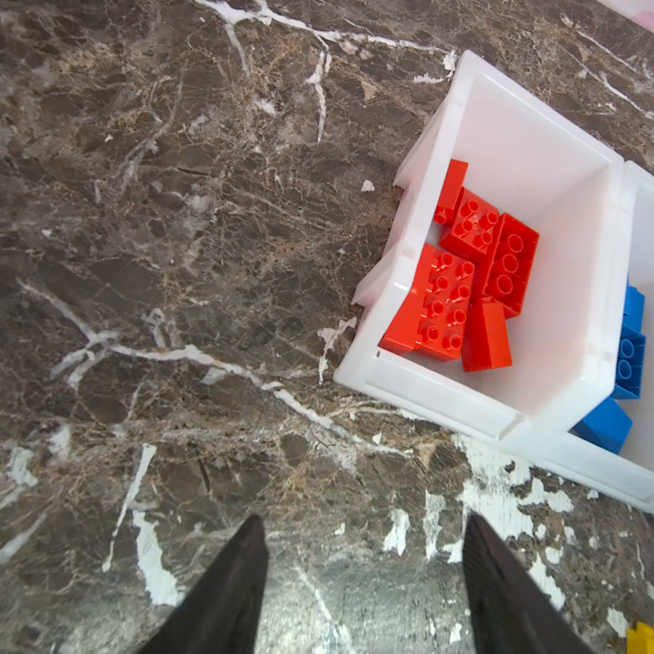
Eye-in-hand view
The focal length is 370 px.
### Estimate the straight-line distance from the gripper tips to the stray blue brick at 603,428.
The fingertips are 24.2 cm from the stray blue brick at 603,428.

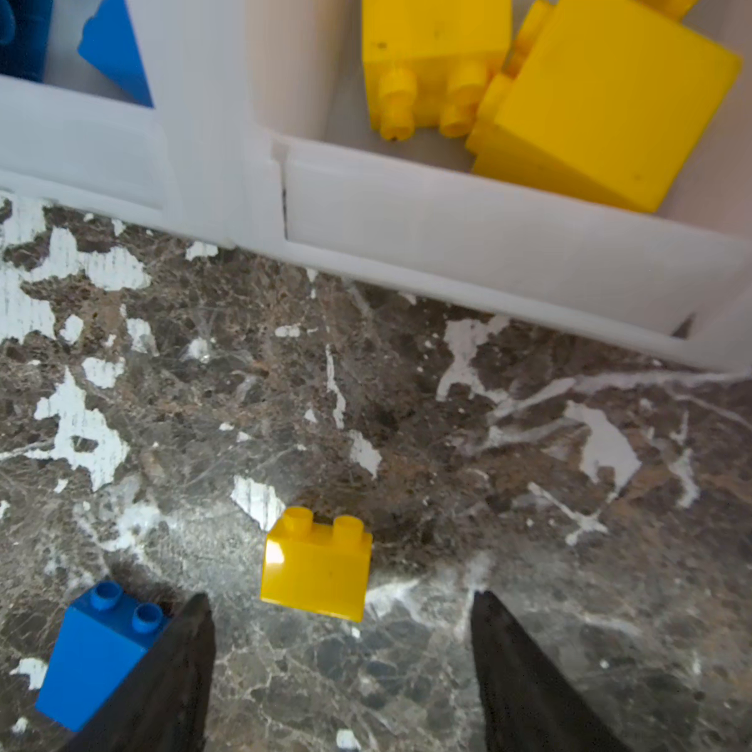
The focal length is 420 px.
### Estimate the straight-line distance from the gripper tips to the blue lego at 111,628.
The fingertips are 8.7 cm from the blue lego at 111,628.

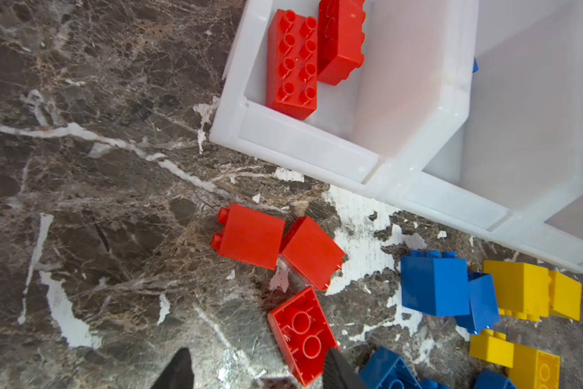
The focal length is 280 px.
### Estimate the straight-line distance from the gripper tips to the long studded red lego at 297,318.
The fingertips are 9.3 cm from the long studded red lego at 297,318.

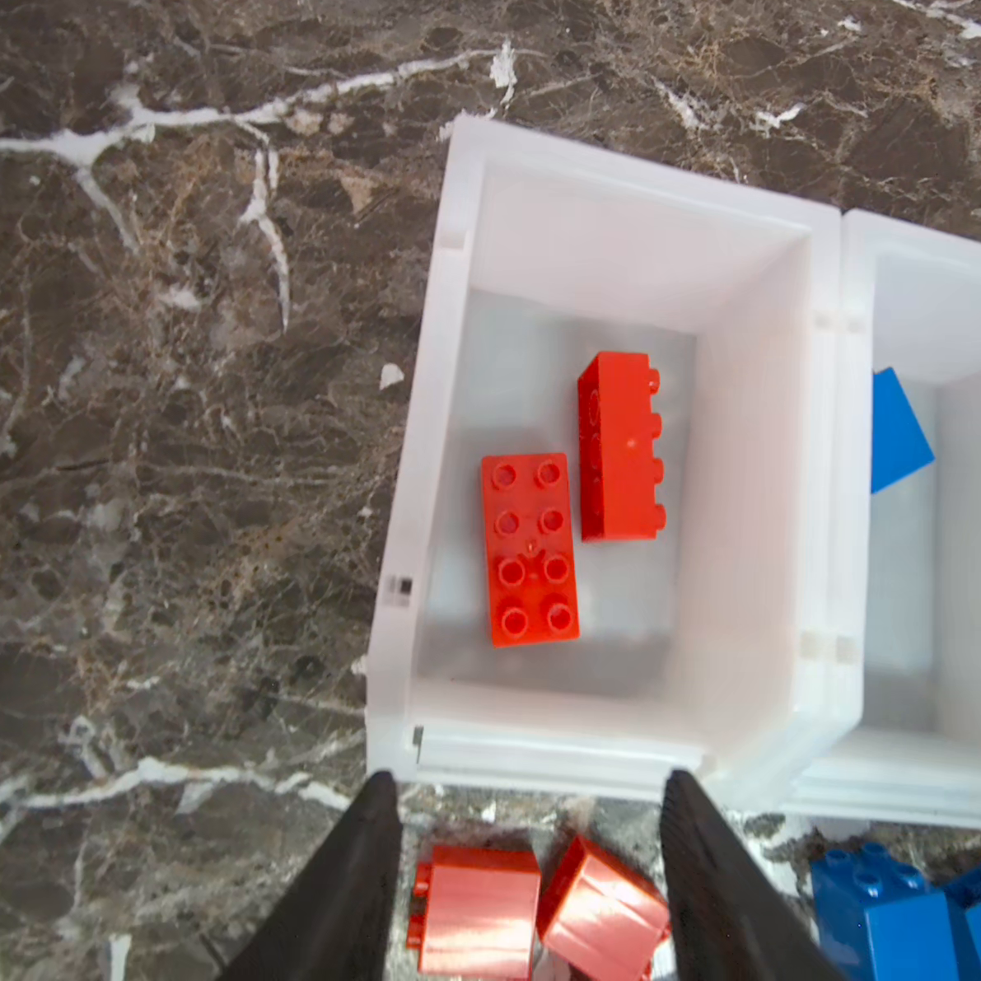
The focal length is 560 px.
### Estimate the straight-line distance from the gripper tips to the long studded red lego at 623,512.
The fingertips are 11.5 cm from the long studded red lego at 623,512.

